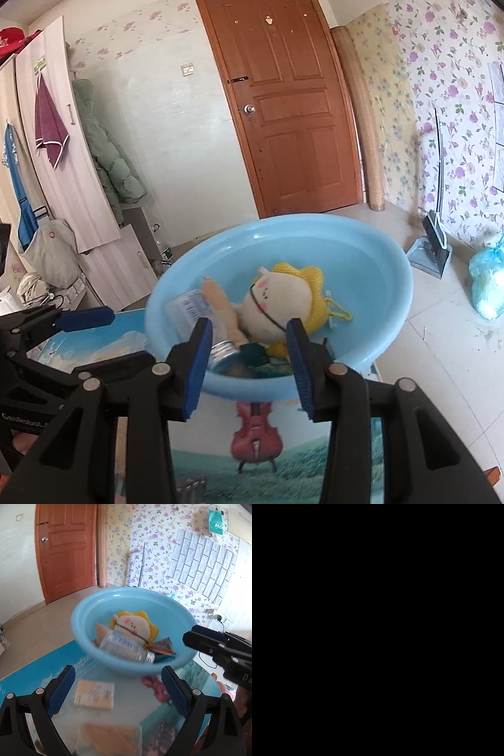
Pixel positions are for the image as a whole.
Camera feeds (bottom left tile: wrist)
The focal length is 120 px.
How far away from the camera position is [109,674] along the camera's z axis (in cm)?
22.3

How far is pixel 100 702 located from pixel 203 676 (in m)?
0.240

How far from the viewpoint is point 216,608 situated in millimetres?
975

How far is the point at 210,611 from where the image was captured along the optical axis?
3.377 feet

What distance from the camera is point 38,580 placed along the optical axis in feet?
3.503

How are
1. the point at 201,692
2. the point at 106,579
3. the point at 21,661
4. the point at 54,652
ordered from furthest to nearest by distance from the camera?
the point at 106,579 → the point at 21,661 → the point at 54,652 → the point at 201,692

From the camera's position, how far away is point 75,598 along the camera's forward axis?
151.2 centimetres

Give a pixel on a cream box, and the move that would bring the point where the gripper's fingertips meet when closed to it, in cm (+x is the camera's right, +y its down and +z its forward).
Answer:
[94, 695], offset (-4.0, 6.6, 3.8)

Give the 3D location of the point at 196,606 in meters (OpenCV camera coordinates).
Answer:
(0.776, -0.260, 1.121)

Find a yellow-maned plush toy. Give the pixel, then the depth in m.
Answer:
(132,626), 0.239 m

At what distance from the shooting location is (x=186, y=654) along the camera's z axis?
0.519ft

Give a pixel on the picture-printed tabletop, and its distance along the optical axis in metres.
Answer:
[19,678], 0.171 metres

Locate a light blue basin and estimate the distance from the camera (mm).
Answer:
[136,603], 321 mm

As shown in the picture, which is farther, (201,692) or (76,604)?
(76,604)

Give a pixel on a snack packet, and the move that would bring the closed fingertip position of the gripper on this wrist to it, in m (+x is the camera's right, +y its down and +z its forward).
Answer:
(161,647), offset (0.066, -0.011, 0.053)

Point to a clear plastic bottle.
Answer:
(126, 647)

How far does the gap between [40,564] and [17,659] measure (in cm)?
108.4

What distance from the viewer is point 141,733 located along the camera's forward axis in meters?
0.139

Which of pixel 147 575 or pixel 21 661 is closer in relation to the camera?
pixel 21 661

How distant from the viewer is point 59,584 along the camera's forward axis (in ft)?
4.438

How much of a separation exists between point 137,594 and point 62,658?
25.2 cm

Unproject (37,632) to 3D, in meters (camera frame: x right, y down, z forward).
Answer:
(-0.910, 0.014, 0.982)

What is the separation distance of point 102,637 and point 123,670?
0.271 feet
